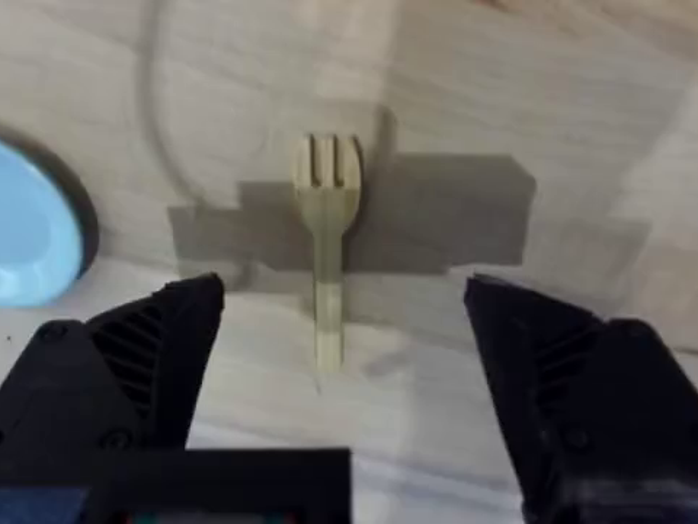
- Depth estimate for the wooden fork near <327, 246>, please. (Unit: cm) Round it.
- 21 centimeters
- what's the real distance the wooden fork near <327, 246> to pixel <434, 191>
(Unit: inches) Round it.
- 2 inches
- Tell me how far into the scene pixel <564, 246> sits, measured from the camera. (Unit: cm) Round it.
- 22 centimeters
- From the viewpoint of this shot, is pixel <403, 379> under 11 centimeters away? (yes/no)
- no
